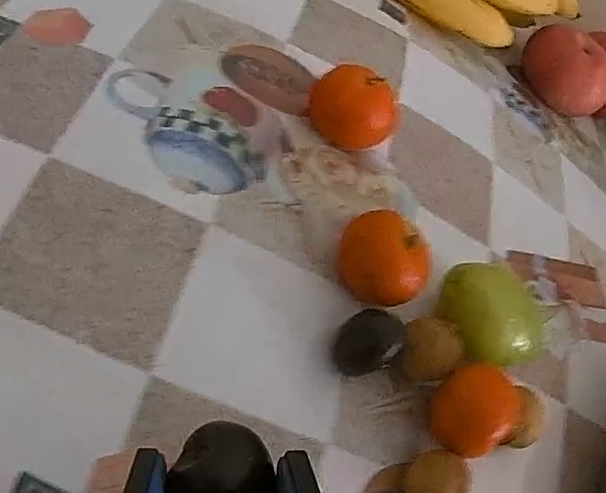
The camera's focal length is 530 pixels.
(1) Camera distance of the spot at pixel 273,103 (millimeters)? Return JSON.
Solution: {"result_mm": 239}
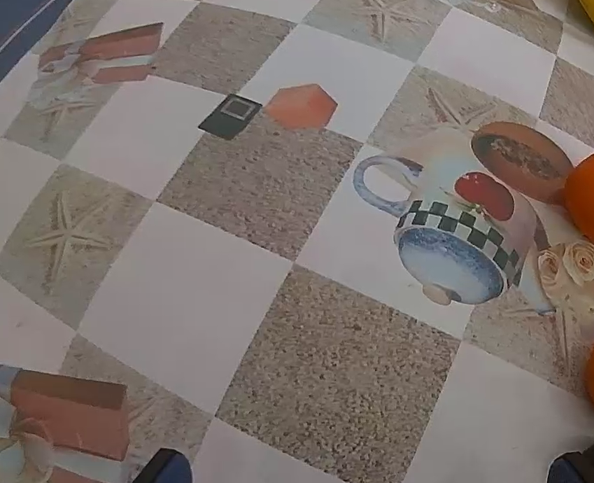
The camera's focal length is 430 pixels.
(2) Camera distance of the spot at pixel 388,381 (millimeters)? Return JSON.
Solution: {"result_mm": 137}
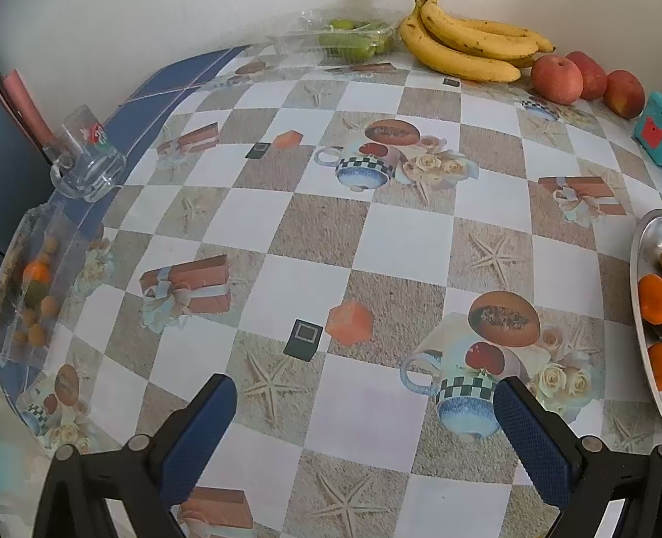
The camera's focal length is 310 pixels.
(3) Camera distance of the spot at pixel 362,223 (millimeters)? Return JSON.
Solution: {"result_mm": 236}
